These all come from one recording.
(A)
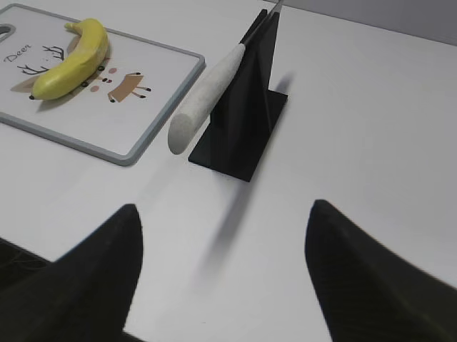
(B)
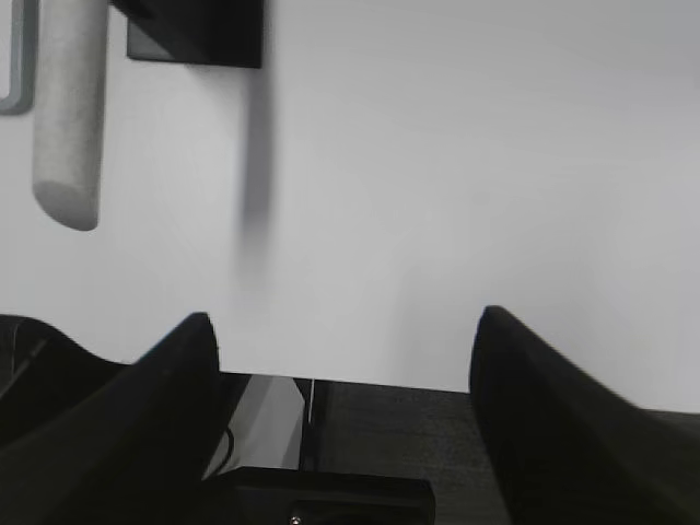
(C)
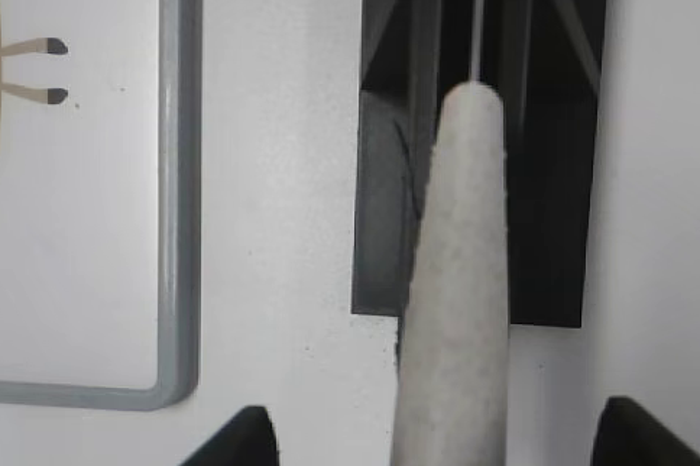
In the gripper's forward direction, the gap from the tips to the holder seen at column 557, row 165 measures 130 mm.
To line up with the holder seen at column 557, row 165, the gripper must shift right.
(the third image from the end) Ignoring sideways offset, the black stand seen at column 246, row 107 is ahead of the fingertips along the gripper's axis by 272 mm.
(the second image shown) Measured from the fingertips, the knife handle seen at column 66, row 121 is 123 mm away.
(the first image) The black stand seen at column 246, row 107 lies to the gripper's right.
